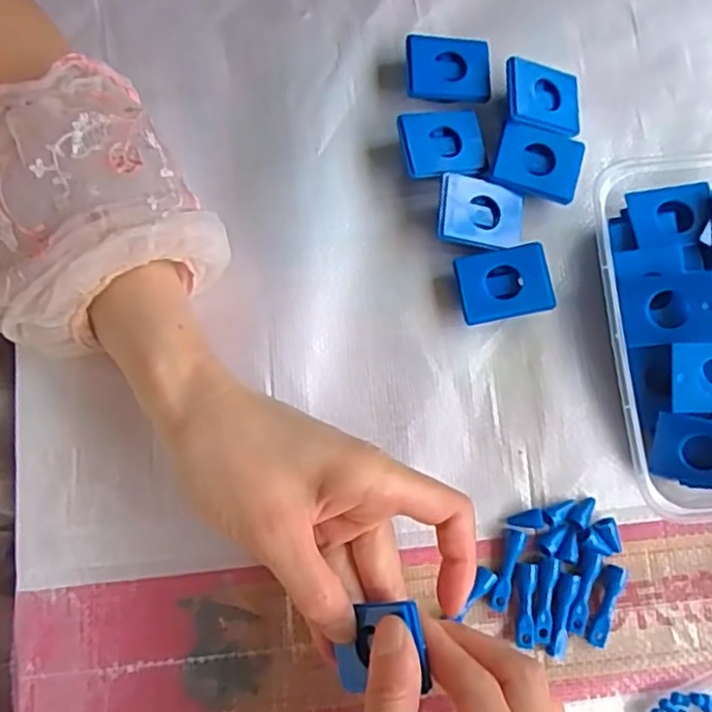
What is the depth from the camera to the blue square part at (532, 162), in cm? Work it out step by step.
Edges: (497, 151), (580, 174)
True size across the view ≈ 4.3 cm
Size in pixels = √((580 - 497)² + (174 - 151)²) = 86 px
Focal length ≈ 710 px
Depth = focal length × true size / size in pixels = 710 × 4.3 / 86 = 35.5 cm
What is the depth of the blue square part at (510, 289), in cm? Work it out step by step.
Edges: (458, 292), (549, 274)
True size across the view ≈ 4.6 cm
Size in pixels = √((549 - 458)² + (292 - 274)²) = 93 px
Depth = focal length × true size / size in pixels = 710 × 4.6 / 93 = 35.1 cm
